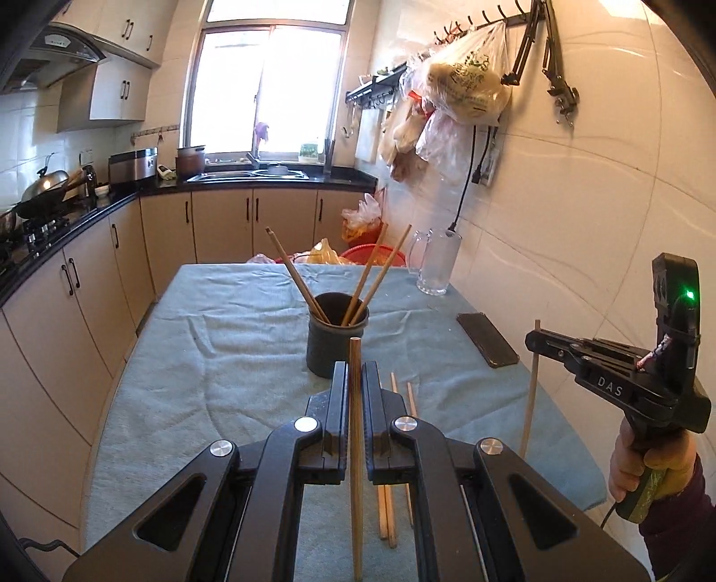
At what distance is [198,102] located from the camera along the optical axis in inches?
55.53

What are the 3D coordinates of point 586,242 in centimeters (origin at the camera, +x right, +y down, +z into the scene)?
(47.4, -11.5, 41.0)

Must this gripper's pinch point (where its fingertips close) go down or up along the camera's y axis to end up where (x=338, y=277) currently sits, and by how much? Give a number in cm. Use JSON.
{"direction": "up", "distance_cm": 8.3}

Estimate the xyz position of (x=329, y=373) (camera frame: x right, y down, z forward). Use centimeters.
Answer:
(-3.8, 10.6, 37.7)

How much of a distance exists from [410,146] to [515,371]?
2.969 ft

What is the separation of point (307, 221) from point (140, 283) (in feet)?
3.610

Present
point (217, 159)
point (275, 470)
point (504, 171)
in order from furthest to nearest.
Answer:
point (217, 159), point (504, 171), point (275, 470)

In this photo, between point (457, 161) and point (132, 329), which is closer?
point (457, 161)

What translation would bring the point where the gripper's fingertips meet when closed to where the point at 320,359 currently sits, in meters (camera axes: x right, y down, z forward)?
(-0.049, 0.050, 0.239)

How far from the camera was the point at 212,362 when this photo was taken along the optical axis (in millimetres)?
365

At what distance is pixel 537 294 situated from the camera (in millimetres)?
552

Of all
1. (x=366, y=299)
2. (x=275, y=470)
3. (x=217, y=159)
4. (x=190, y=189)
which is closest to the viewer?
(x=275, y=470)

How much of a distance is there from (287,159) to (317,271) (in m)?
1.593

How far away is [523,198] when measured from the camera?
0.568 meters

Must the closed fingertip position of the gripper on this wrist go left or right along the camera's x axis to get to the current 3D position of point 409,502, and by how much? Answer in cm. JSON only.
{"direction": "right", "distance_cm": 5.8}

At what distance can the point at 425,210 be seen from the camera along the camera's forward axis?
3.395 feet

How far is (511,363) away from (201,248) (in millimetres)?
1628

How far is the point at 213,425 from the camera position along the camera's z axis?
0.278 metres

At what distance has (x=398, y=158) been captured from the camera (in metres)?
1.085

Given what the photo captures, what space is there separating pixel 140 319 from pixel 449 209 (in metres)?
1.721

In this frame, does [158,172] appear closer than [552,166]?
No

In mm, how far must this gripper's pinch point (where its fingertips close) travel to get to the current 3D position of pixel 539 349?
164

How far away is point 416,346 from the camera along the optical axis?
0.478 m

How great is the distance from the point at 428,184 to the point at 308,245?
86.1 cm

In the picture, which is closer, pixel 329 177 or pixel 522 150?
pixel 522 150

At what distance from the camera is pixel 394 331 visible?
0.504 m

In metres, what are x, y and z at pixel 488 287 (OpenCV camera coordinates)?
(0.379, -0.031, 0.721)
